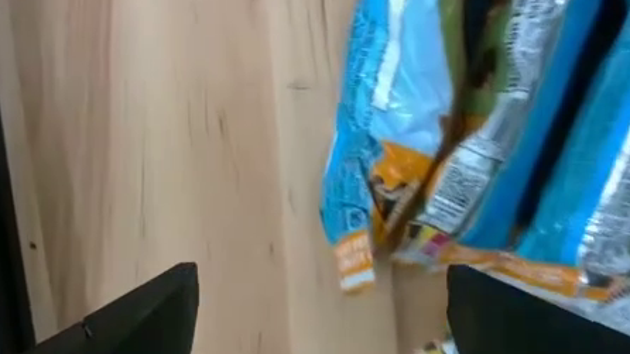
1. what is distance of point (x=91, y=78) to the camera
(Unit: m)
0.155m
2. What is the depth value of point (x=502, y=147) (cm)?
13.2cm
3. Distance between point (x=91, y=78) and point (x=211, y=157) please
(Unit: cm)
5.0cm
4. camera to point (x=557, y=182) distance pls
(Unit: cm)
14.2cm
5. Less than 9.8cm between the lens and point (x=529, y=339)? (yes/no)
Yes
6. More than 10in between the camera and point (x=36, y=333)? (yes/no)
No
